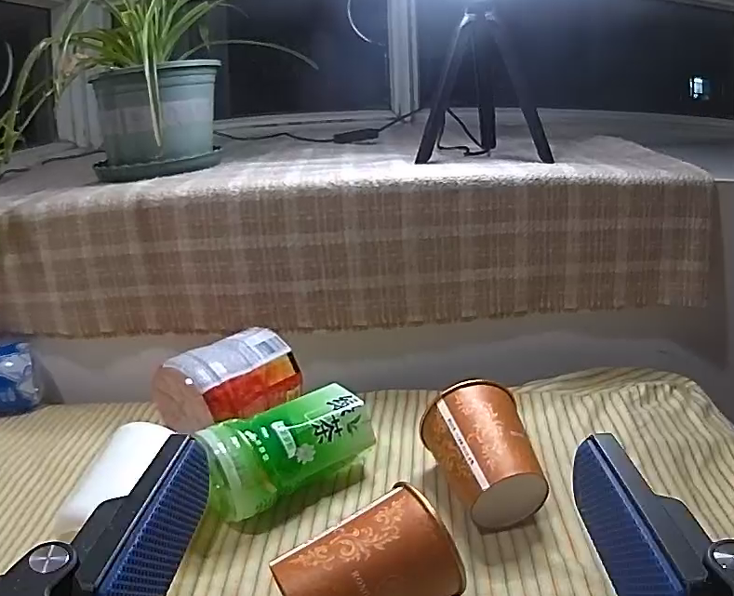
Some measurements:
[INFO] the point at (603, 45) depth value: 115 centimetres
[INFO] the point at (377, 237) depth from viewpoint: 47 centimetres
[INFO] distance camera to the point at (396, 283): 49 centimetres
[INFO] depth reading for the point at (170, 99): 53 centimetres
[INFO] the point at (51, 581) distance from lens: 7 centimetres
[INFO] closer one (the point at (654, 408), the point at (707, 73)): the point at (654, 408)
